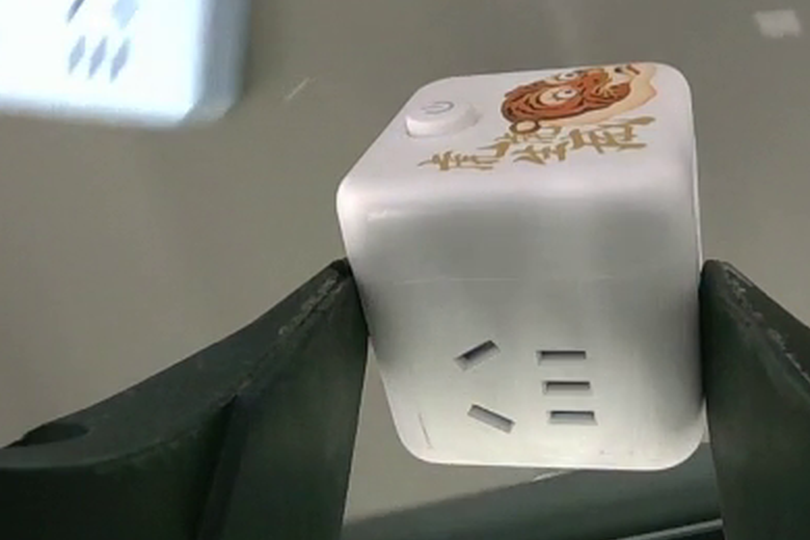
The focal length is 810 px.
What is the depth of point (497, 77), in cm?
15.9
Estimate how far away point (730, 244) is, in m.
0.240
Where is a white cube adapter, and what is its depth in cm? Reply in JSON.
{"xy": [520, 212], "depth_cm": 11.9}
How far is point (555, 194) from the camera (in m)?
0.117
